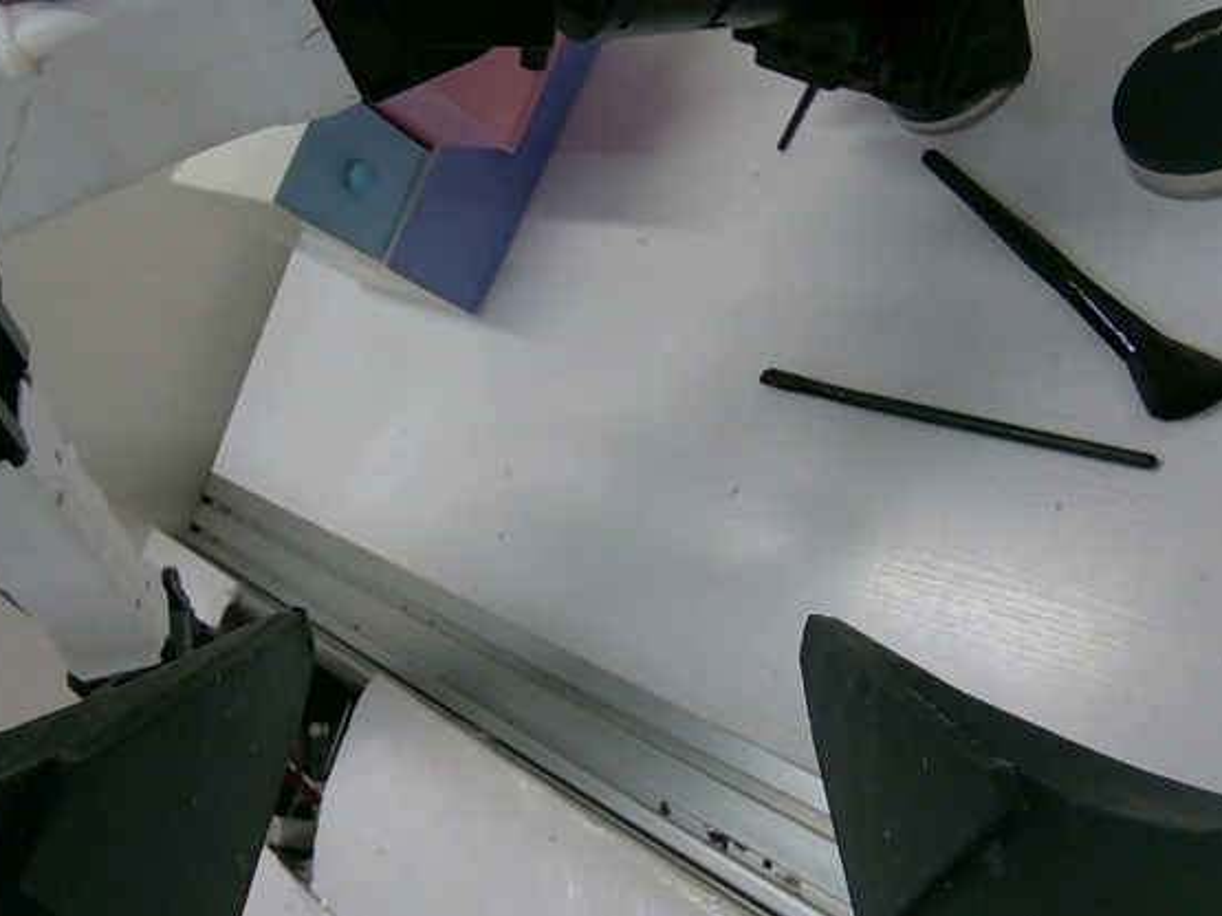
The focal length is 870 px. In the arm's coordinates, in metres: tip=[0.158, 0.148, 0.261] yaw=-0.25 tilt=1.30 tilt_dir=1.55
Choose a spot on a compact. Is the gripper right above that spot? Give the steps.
Compact: at (1194, 97)
Spot straight below the gripper: (993, 740)
Error right in the picture ≈ 0.112 m
Error up in the picture ≈ 0.221 m
Picture right, in the arm's axes = (cos(yaw), sin(yaw)) = (cos(-0.25), sin(-0.25)) = (0.969, -0.247)
Picture up, in the arm's axes = (-sin(yaw), cos(yaw)) = (0.247, 0.969)
Move = error right · picture right + error up · picture up = 0.112 · (0.969, -0.247) + 0.221 · (0.247, 0.969) = (0.163, 0.186) m
Goal = tip + move = (0.158, 0.148) + (0.163, 0.186) = (0.321, 0.334) m
Distance to move = √(0.163² + 0.186²) = 0.247 m
Lined up (within 0.02 m)? 0.247 ≥ 0.02, so no
